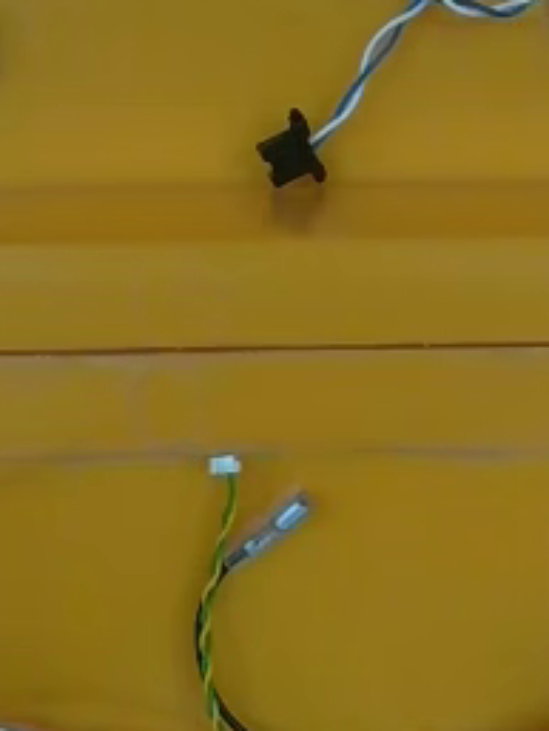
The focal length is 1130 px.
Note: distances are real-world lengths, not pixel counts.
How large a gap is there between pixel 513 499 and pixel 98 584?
0.088 m

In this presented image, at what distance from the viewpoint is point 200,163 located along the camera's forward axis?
0.715ft

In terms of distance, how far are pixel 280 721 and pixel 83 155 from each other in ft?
0.410

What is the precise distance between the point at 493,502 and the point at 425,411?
76mm

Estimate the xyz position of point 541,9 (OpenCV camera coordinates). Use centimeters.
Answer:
(5.0, -6.6, 21.1)

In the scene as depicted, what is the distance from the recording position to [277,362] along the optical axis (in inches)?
6.33

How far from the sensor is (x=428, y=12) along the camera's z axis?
21.1cm

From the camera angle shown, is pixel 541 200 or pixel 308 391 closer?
pixel 308 391

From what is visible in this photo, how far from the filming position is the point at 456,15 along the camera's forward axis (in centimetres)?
21.1

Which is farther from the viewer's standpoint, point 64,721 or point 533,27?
point 64,721

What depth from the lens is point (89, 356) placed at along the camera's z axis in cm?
16.1

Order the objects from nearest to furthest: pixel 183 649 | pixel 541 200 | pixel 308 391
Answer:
pixel 308 391, pixel 541 200, pixel 183 649

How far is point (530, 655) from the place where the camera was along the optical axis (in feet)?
0.777

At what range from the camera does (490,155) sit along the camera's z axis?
0.217m

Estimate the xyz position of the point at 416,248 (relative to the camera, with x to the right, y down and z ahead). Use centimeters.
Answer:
(2.0, -1.6, 15.8)

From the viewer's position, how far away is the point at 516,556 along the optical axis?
232mm

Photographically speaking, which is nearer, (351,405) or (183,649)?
(351,405)

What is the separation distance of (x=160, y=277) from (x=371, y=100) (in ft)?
0.247

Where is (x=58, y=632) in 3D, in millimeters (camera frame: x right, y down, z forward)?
(-46, 57, 237)

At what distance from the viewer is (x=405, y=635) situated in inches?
9.30

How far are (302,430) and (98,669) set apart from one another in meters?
0.103

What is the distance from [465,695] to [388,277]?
0.119 metres

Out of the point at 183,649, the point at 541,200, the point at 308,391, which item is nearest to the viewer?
the point at 308,391
